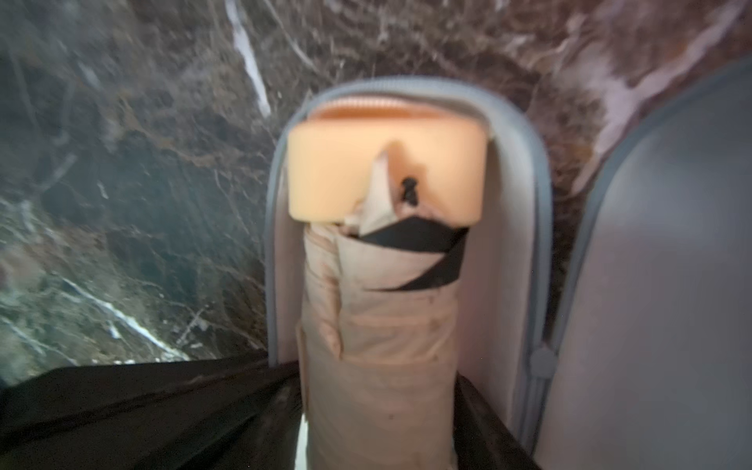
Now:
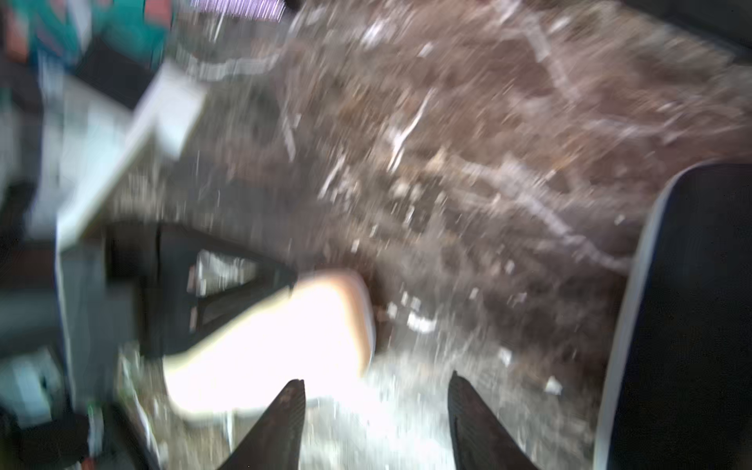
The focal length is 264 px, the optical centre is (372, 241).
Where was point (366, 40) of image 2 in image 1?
out of view
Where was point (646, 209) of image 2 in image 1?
out of view
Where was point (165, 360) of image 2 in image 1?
moved
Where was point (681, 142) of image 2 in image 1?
out of view
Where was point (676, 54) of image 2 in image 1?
out of view
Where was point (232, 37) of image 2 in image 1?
out of view
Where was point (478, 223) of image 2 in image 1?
out of view
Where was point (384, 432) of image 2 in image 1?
out of view
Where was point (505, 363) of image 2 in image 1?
out of view
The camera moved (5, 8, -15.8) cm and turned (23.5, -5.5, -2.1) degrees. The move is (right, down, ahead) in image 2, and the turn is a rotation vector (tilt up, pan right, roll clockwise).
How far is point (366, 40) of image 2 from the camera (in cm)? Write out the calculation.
Match in image 1: out of view, so can't triangulate
Estimated depth ≈ 27.0 cm
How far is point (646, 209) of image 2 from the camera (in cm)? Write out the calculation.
Match in image 1: out of view, so can't triangulate
Estimated depth ≈ 15.9 cm
